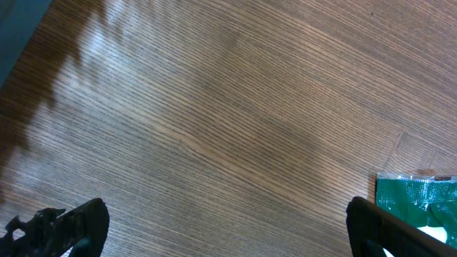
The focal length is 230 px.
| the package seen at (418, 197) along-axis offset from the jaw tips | 8.4 centimetres |
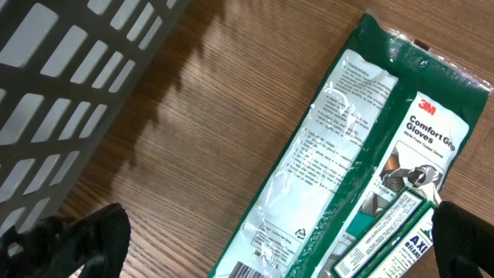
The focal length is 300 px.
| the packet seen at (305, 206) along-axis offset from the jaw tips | 10.6 centimetres |
